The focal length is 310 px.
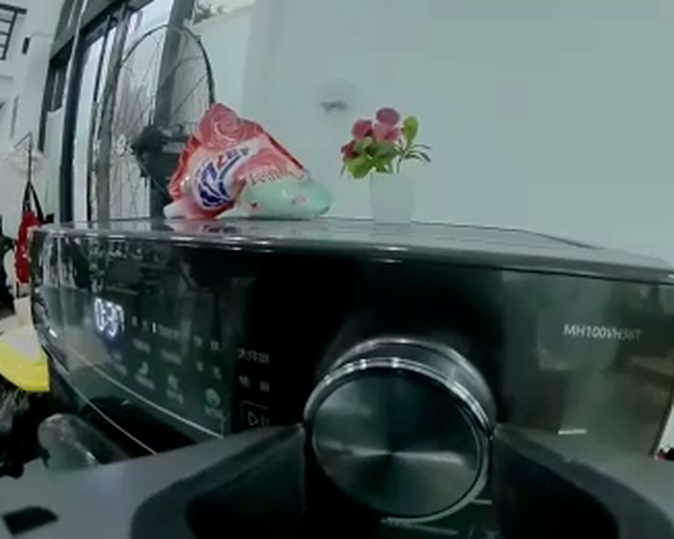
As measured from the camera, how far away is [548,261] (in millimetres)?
84

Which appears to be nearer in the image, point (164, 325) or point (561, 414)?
point (561, 414)

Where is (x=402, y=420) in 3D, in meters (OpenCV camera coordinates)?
(0.019, 0.046, 0.087)

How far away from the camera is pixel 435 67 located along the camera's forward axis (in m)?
0.757

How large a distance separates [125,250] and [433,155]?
80.2cm

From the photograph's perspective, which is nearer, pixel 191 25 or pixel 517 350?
pixel 517 350

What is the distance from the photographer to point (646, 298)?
0.071 m

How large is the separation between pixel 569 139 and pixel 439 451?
0.874 m

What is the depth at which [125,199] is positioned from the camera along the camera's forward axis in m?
1.832

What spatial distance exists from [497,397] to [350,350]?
54 millimetres

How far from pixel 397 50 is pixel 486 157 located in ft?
1.364

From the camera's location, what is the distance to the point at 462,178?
77.6 centimetres

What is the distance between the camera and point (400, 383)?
8.7 centimetres

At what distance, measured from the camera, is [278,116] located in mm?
1001

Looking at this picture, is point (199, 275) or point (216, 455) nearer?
point (216, 455)

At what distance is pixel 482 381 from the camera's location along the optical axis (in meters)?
0.091

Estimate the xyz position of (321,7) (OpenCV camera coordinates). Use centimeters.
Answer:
(-8.3, -86.8, 87.3)
